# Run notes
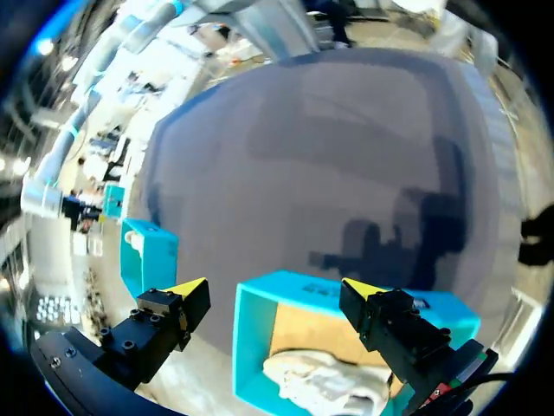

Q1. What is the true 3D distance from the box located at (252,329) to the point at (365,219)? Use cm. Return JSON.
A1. {"value_cm": 29.3}

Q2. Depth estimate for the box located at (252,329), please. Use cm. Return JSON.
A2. {"value_cm": 28.8}

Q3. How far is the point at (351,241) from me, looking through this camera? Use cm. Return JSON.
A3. {"value_cm": 31.7}

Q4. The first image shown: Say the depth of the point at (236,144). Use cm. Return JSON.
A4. {"value_cm": 49.4}

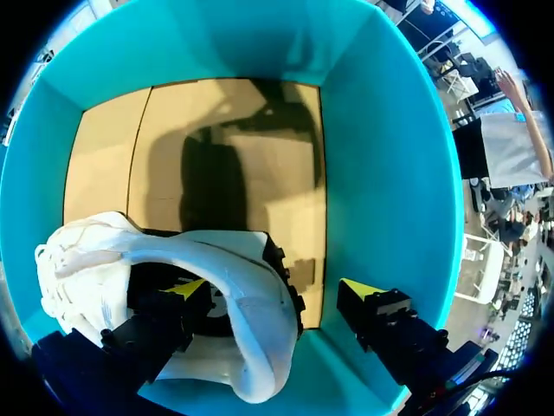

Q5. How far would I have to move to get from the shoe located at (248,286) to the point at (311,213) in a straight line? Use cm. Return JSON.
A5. {"value_cm": 11.7}

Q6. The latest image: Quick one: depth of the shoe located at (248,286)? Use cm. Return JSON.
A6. {"value_cm": 7.4}

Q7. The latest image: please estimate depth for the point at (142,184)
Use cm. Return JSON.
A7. {"value_cm": 15.0}

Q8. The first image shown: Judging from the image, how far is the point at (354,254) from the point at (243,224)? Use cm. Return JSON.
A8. {"value_cm": 26.4}

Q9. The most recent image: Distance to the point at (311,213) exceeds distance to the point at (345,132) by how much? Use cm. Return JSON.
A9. {"value_cm": 3.6}

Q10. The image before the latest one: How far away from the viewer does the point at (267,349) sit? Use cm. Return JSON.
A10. {"value_cm": 35.0}

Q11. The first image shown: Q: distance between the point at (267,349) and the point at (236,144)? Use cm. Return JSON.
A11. {"value_cm": 55.2}

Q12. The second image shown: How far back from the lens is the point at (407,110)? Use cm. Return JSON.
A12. {"value_cm": 7.1}

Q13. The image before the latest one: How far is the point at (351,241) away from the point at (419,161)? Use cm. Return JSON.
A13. {"value_cm": 21.2}

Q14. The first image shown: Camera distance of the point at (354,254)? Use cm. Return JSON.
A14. {"value_cm": 31.1}

